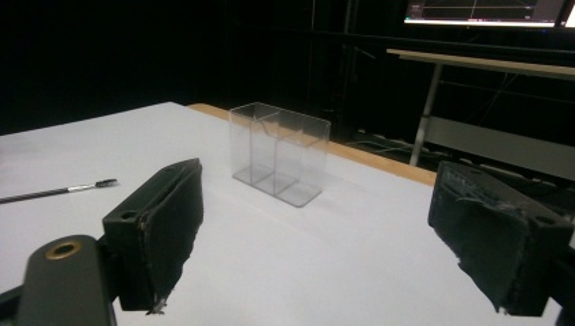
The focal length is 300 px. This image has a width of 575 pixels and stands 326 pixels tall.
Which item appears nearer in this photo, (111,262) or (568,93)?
(111,262)

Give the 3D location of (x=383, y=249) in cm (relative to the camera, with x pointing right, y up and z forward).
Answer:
(10.5, -9.2, 31.7)

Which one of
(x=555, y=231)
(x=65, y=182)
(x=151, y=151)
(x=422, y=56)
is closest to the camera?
(x=555, y=231)

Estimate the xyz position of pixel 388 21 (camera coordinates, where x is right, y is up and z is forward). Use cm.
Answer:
(60.5, 84.3, 173.1)

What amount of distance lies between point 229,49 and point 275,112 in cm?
116.4

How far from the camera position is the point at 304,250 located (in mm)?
310

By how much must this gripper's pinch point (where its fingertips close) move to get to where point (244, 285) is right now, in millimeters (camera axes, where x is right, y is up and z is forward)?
(-47, -102, 153)

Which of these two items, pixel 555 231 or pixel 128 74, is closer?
pixel 555 231

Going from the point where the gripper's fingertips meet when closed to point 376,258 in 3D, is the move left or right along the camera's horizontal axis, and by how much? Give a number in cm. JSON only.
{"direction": "right", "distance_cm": 8.4}

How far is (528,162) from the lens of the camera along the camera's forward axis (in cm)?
140.0

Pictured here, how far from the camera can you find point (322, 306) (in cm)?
25.0

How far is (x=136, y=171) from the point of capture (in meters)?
0.44

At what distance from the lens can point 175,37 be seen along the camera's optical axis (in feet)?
3.96

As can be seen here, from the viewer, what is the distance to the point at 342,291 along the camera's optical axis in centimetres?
26.5

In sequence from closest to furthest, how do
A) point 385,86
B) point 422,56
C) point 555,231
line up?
1. point 555,231
2. point 422,56
3. point 385,86

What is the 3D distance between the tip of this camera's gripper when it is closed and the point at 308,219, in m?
0.25

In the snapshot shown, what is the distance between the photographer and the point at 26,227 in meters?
0.32

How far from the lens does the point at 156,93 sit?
3.973 feet

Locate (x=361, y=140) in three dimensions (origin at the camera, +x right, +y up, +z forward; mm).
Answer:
(517, 159, 2028)

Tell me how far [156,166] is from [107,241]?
41.9cm

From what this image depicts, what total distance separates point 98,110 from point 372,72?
1533 mm

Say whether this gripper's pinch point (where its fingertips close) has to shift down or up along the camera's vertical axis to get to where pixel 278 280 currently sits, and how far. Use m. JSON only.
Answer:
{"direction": "down", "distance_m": 0.100}

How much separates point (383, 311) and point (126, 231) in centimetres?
24.4

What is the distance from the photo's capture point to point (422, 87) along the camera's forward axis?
5.829 feet

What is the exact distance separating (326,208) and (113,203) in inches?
10.54

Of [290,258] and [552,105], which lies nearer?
[290,258]

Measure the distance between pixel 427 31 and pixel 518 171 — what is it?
3.329 feet
